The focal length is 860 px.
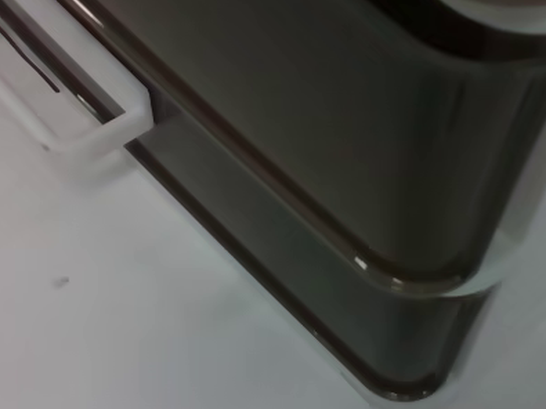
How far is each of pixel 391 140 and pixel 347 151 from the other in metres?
0.018

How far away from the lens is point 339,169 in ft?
0.605

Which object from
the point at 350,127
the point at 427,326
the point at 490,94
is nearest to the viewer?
the point at 490,94

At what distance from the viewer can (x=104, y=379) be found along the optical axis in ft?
1.002

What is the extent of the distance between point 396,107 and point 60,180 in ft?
0.693

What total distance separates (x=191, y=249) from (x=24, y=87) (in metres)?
0.096

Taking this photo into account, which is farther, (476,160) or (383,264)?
(383,264)

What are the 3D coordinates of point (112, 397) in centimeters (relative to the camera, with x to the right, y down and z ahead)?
(-5.6, 6.8, 30.3)

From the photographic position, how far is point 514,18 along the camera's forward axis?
12.0 cm

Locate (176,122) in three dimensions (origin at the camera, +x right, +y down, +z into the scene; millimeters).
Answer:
(-31, -27, 280)

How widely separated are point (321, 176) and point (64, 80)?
0.593ft

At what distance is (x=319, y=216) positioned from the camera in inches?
8.01

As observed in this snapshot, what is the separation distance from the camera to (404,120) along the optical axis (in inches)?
6.00

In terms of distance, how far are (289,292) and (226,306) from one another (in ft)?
0.105

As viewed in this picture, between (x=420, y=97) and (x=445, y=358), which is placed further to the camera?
(x=445, y=358)

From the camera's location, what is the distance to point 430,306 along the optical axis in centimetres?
22.4

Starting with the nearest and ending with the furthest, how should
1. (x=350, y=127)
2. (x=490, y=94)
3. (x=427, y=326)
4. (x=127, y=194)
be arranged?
(x=490, y=94) → (x=350, y=127) → (x=427, y=326) → (x=127, y=194)

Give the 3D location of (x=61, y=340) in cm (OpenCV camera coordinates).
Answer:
(-7.6, 4.9, 31.1)

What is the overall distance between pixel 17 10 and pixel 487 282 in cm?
23.4

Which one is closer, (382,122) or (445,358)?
(382,122)

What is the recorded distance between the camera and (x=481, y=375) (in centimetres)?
30.4

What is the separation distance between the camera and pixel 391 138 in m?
0.160

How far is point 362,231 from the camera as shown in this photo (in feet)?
0.636
